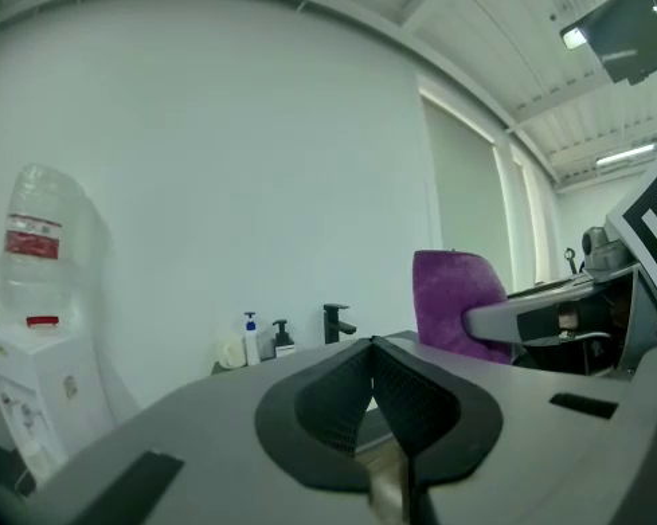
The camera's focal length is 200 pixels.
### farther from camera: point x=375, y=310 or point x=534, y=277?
Point x=534, y=277.

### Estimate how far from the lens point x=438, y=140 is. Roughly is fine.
Approx. 137cm.

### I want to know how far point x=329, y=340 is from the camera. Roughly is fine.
Approx. 78cm.

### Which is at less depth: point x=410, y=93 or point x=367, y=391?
Point x=367, y=391.

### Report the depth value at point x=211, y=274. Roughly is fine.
Approx. 69cm.

